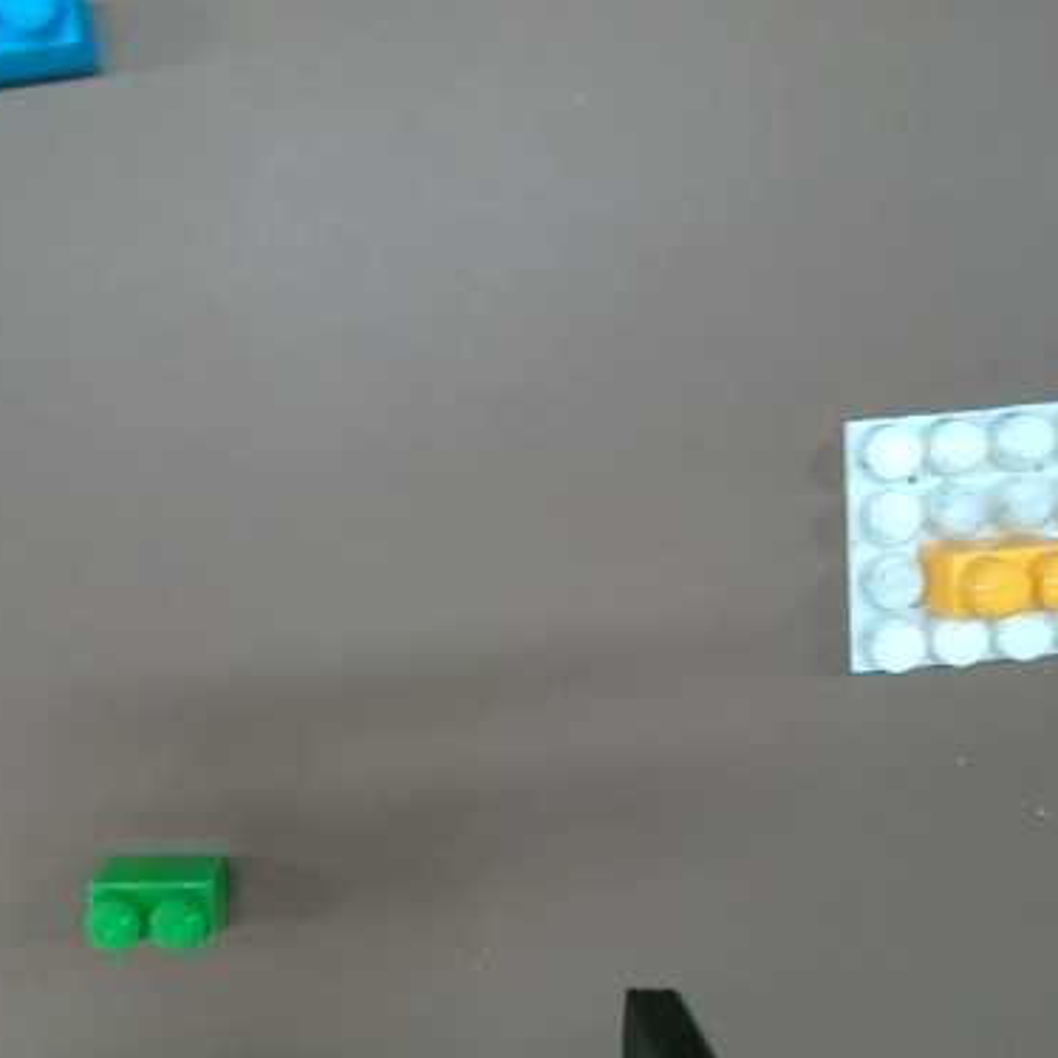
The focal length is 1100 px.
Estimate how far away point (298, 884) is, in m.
0.59
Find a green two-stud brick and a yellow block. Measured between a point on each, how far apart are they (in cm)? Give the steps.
Green two-stud brick: at (168, 898), depth ~ 55.0 cm
Yellow block: at (997, 578), depth ~ 51.7 cm
Difference in the image plane ~ 43.0 cm
Depth difference = 55.0 - 51.7 = 3.3 cm
Total distance = sqrt(difference in the image plane**2 + depth difference**2) = sqrt(43.0**2 + 3.3**2) = 43.1 cm
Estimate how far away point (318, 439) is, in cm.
54.4
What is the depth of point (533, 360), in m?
0.54
